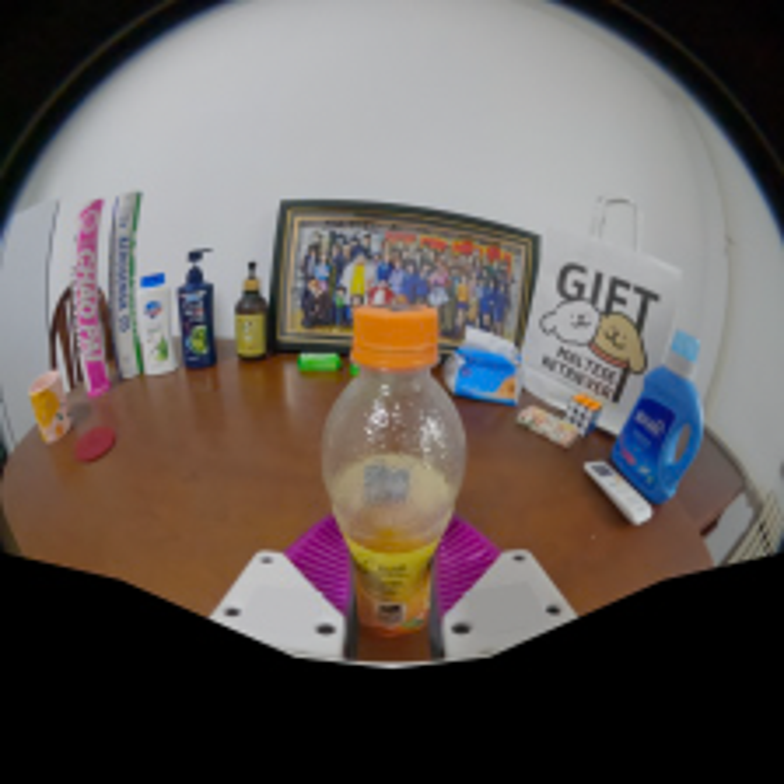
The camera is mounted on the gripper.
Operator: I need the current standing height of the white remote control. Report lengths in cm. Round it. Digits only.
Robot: 3
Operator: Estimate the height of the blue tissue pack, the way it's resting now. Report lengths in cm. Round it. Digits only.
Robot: 8
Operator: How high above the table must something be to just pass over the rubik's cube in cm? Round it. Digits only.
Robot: 6
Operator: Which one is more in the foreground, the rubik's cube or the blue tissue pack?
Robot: rubik's cube
